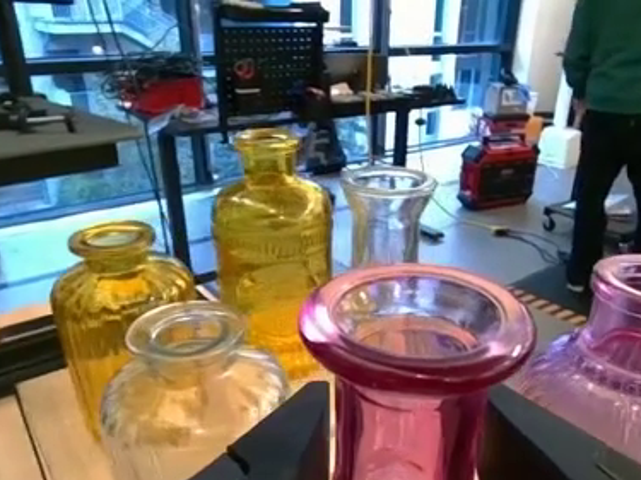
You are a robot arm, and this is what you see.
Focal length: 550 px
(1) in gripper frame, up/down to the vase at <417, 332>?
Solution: Up by 1.7 centimeters.
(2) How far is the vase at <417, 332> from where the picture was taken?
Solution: Around 9.8 centimeters.
